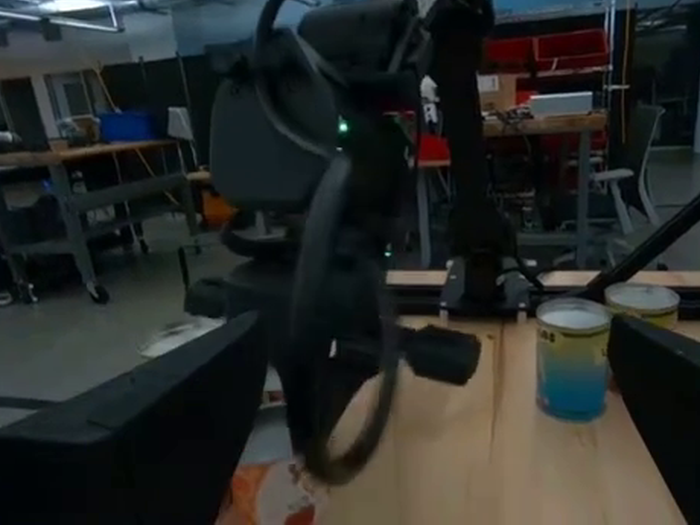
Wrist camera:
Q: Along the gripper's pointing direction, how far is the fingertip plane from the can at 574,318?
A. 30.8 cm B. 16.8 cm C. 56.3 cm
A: A
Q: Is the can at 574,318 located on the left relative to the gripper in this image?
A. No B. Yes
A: A
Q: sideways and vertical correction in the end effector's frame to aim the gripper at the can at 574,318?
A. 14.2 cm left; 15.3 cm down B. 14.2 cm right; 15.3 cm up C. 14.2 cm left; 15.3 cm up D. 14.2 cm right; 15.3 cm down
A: D
